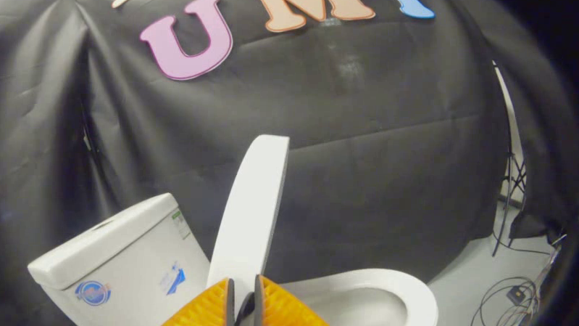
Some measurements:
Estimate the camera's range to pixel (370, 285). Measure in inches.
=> 15.4
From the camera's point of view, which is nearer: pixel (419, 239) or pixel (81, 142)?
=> pixel (81, 142)
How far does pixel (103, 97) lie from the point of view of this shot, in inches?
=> 23.8
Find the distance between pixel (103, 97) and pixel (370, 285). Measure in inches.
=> 38.6
